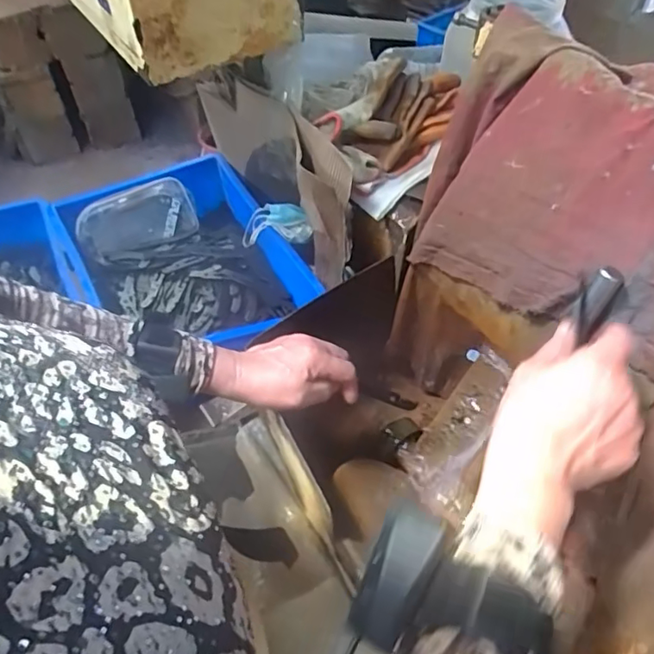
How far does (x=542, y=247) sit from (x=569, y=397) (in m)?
0.206

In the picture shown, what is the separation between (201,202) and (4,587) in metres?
0.895

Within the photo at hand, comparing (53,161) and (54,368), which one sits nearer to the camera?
(54,368)

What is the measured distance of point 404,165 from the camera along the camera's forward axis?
71.9cm

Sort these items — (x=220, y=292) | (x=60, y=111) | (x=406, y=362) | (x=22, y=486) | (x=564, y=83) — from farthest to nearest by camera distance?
(x=60, y=111) → (x=220, y=292) → (x=406, y=362) → (x=564, y=83) → (x=22, y=486)

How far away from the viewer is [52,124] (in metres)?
2.104

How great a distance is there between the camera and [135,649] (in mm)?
199

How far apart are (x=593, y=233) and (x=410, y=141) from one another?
31.4 centimetres

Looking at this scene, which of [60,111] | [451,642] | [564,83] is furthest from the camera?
[60,111]

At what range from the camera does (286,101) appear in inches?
27.75

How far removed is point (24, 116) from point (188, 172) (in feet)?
5.002

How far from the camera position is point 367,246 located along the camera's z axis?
0.768 metres

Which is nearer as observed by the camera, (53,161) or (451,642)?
(451,642)

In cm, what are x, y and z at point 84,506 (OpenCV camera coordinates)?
(-10.0, 7.4, 22.9)

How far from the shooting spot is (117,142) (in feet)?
7.229

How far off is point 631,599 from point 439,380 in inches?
13.68

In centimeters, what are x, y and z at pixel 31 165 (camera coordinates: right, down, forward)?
(-116.6, -63.8, 217.5)

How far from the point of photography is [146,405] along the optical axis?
300 mm

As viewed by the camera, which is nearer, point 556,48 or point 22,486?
point 22,486

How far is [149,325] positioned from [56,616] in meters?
0.326

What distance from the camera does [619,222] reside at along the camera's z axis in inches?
18.36

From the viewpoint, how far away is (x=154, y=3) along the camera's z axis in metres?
0.539

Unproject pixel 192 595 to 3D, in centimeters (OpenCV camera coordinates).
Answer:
(-5.7, 11.3, 23.2)
